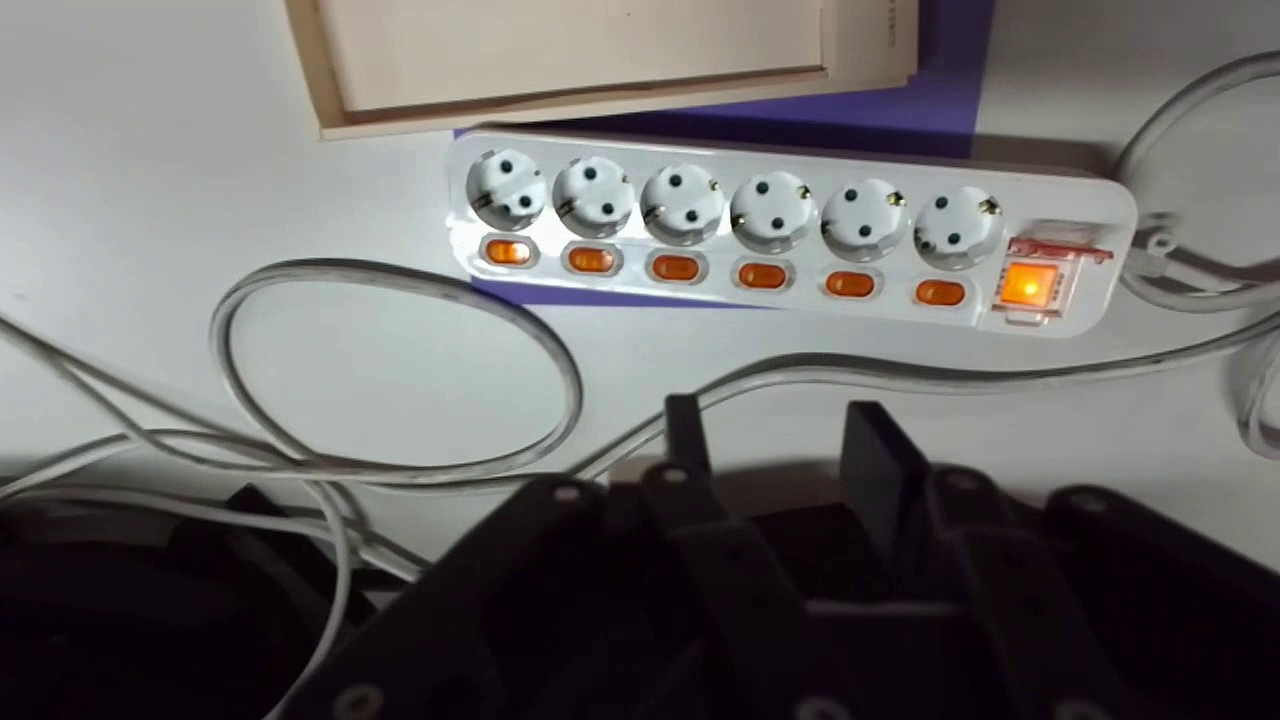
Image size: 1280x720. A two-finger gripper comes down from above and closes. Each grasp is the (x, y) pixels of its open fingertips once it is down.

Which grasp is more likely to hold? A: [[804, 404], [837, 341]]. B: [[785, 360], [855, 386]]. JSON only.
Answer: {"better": "A", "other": "slips"}

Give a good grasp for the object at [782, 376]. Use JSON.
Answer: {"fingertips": [[755, 336], [773, 411]]}

